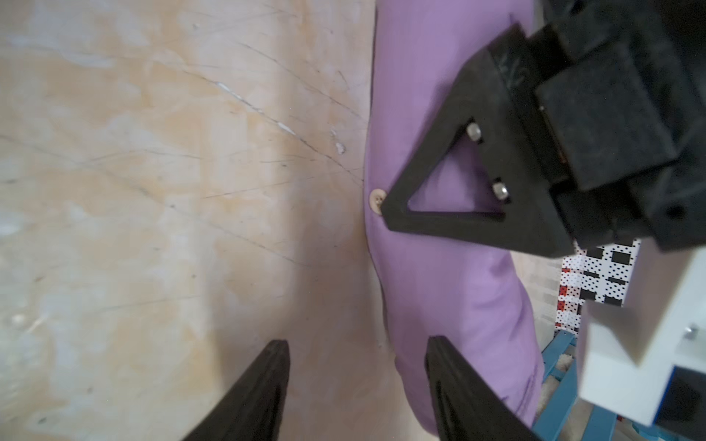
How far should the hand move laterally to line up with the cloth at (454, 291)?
right by 4.9 cm
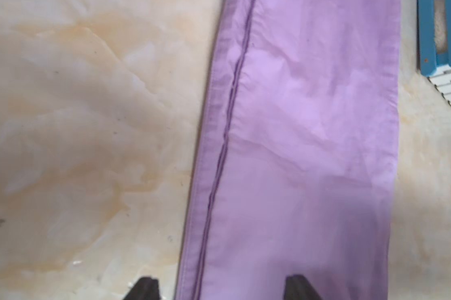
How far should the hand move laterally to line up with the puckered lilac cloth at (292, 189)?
right by 6.0 cm
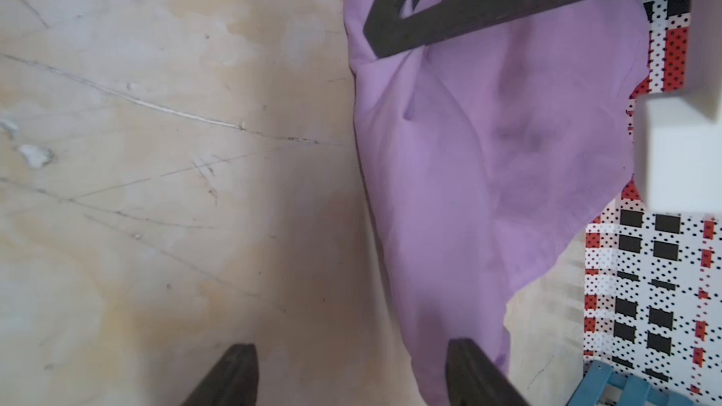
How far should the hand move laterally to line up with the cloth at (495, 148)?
right by 9.7 cm
